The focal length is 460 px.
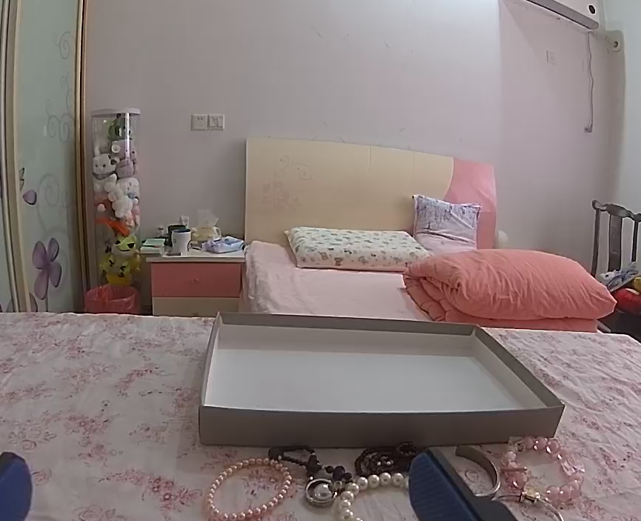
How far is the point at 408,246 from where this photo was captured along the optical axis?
7.344ft

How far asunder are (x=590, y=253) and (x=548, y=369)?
307.4 centimetres

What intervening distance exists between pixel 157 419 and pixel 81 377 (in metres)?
0.111

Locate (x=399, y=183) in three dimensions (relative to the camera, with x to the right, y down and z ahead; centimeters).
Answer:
(45.3, -43.6, 252.3)

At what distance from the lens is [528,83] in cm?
265.2

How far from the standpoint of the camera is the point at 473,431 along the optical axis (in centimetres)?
34.8

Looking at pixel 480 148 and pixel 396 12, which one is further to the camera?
pixel 480 148

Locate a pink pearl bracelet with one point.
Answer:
(251,490)

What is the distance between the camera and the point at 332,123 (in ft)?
8.055

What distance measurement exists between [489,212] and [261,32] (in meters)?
1.644

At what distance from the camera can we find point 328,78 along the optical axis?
2.399m

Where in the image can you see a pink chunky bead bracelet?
[544, 466]

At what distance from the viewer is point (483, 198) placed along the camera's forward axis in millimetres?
2625

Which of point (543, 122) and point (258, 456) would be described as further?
point (543, 122)

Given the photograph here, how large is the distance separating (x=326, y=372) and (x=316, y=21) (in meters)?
2.363

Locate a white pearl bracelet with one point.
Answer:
(373, 507)

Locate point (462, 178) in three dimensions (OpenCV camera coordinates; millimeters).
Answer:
(856, -496, 2599)

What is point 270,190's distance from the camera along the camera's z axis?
2.380 metres

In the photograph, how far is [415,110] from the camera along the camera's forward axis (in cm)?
253.8

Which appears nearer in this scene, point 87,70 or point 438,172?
point 87,70

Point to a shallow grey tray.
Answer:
(381,423)
